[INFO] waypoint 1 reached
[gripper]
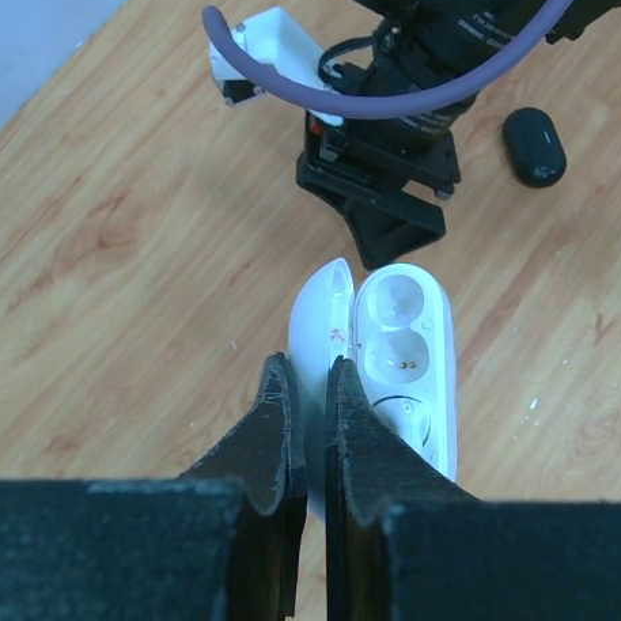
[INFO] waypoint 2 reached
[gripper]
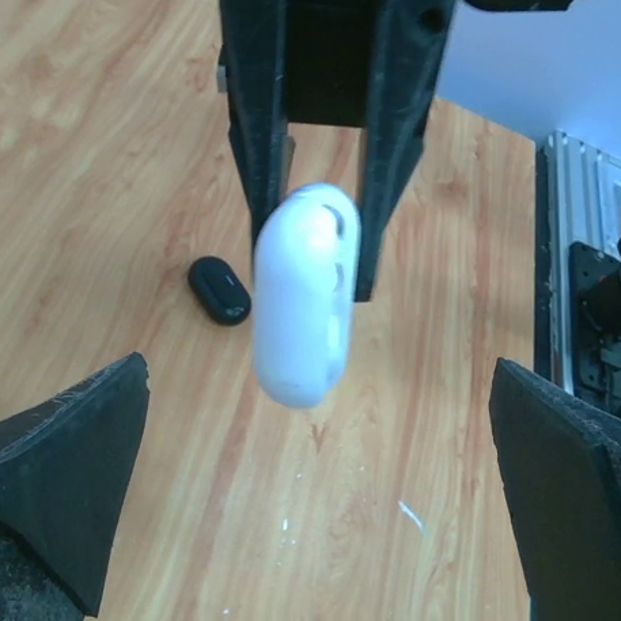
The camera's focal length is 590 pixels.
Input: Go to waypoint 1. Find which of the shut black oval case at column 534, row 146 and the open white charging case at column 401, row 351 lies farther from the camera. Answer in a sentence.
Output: Seen from the camera, of the shut black oval case at column 534, row 146 and the open white charging case at column 401, row 351 the further one is the shut black oval case.
